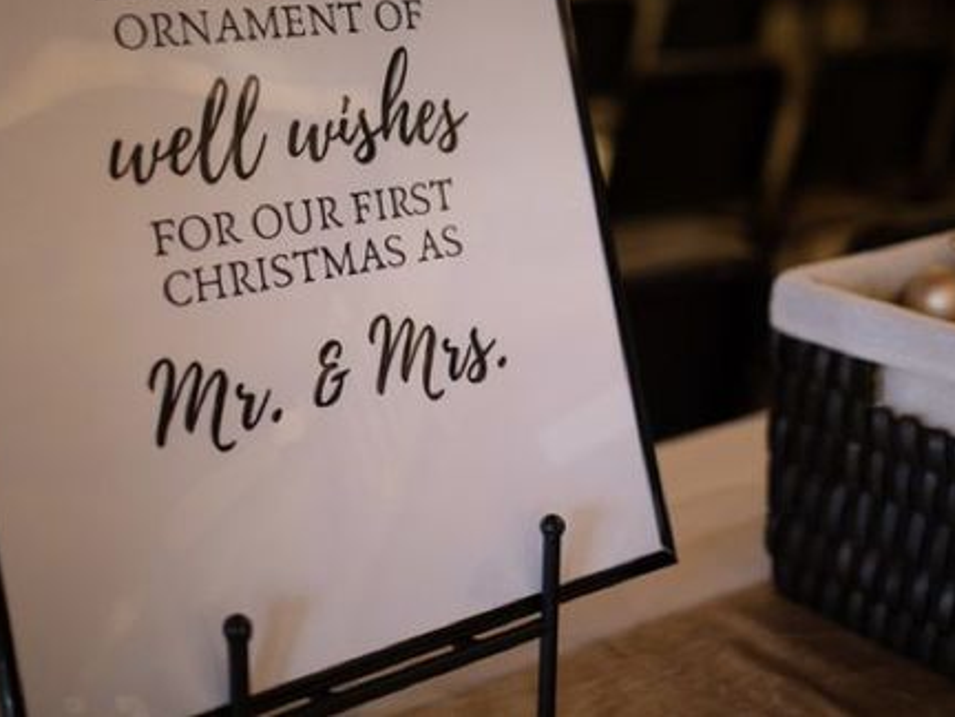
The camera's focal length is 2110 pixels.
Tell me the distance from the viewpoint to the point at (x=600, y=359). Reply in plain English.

The point at (x=600, y=359) has a depth from the camera of 1.2 m.

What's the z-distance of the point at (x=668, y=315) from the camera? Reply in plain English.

Seen from the camera, the point at (x=668, y=315) lies at a depth of 2.3 m.

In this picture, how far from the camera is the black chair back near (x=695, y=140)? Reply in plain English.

The camera's distance to the black chair back near (x=695, y=140) comes out to 3.7 m.

